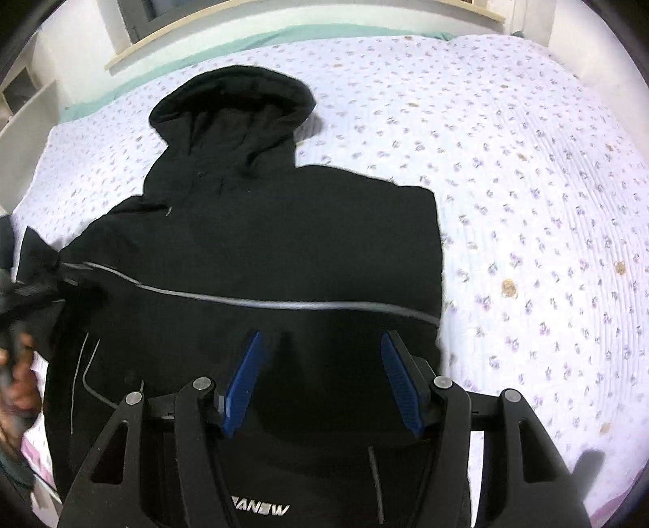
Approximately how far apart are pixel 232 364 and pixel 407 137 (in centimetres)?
37.8

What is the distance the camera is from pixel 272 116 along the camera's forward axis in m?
0.330

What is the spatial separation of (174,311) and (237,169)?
197 millimetres

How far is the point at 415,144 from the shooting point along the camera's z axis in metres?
0.317

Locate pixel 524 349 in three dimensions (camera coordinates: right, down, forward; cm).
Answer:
(22.0, 8.1, 19.4)

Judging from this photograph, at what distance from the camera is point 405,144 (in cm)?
31.8

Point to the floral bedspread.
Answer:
(507,183)

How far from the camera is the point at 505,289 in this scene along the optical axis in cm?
22.5

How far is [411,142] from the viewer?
31.9cm

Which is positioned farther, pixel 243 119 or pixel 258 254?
pixel 243 119

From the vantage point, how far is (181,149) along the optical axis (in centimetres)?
32.0

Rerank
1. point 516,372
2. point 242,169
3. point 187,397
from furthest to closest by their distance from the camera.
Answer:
point 242,169 → point 516,372 → point 187,397

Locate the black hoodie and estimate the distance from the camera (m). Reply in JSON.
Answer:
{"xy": [260, 252], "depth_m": 0.233}

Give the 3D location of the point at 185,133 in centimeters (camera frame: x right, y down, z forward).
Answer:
(-22.4, -23.4, 32.5)

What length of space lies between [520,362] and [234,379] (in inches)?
10.75

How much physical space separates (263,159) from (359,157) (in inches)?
5.17

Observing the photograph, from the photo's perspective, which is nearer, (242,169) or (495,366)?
(495,366)

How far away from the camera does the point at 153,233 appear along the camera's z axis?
9.79 inches

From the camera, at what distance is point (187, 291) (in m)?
0.222
